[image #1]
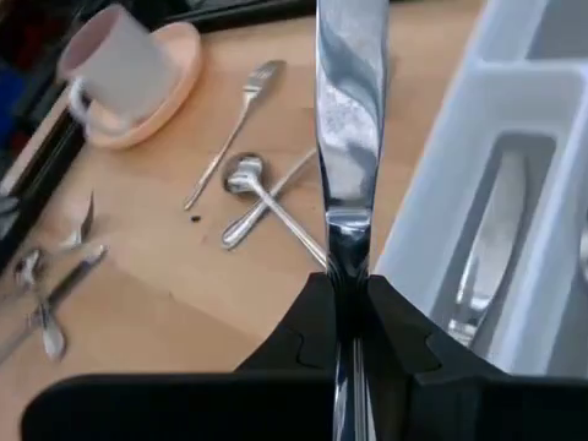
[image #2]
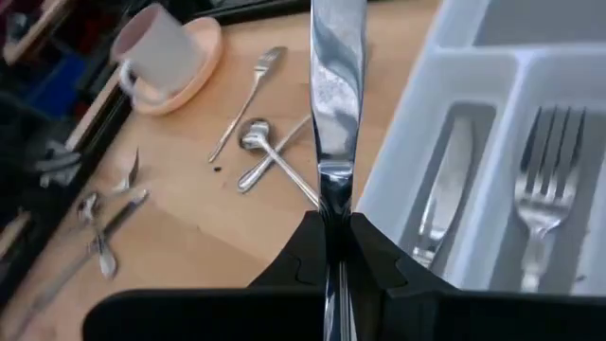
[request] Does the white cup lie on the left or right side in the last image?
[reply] Left
